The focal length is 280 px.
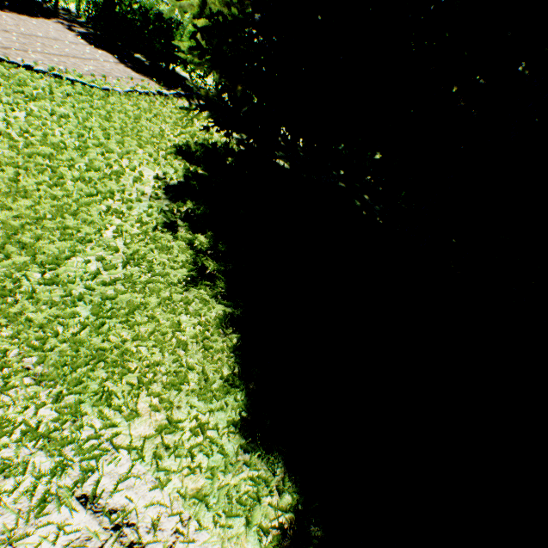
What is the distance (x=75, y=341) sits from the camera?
245cm

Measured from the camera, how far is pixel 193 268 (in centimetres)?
357

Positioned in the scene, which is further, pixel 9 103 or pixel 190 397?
pixel 9 103

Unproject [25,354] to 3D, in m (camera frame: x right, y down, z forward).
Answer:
(-2.05, 0.66, 2.25)

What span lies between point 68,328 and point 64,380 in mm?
494

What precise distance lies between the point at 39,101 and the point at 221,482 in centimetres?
711

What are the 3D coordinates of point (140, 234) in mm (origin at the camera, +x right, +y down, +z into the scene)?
(-1825, -539, 3727)

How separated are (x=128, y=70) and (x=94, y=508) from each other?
36.2 feet

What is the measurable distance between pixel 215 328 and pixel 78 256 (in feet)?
5.86

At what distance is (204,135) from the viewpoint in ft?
22.2

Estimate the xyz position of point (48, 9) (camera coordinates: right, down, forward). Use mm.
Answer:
(-8817, -10321, 10651)

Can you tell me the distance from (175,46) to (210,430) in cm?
1127

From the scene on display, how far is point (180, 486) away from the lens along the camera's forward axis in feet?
6.68

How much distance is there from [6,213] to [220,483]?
3676 mm

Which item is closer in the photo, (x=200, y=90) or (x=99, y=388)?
(x=99, y=388)

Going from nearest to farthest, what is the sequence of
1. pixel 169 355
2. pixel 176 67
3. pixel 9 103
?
pixel 169 355 → pixel 9 103 → pixel 176 67

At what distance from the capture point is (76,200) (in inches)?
145

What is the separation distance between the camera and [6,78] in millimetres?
5390

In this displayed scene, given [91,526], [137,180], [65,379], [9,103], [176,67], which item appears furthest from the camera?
[176,67]

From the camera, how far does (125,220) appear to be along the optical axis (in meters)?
3.76

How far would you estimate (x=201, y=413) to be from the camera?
242 centimetres

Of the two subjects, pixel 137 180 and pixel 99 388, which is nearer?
pixel 99 388

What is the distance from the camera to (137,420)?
2233 millimetres
